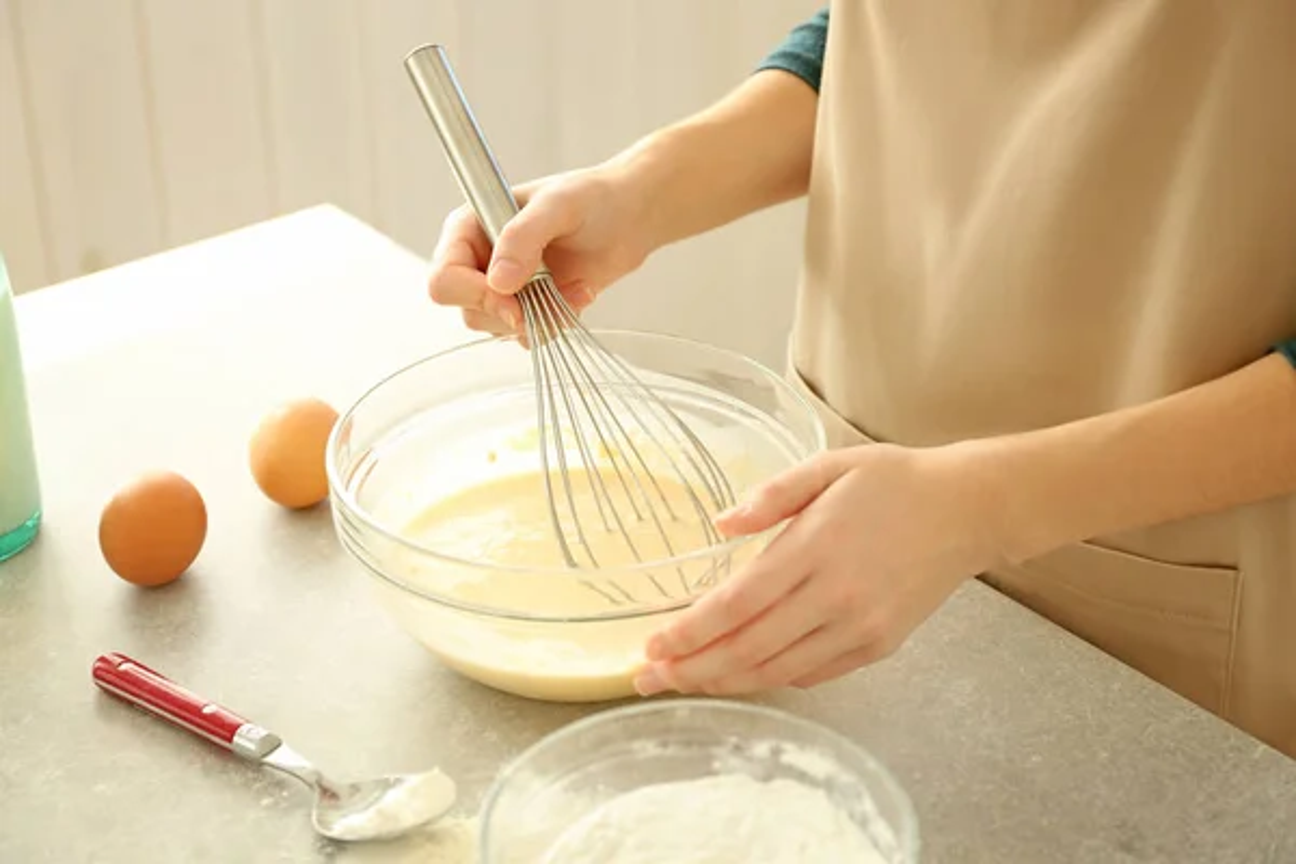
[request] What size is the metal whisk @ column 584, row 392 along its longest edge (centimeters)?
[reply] 27.7 centimetres
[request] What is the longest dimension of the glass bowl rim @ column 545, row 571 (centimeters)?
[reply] 21.6 centimetres
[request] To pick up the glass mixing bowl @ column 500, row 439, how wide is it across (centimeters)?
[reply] 22.6 centimetres
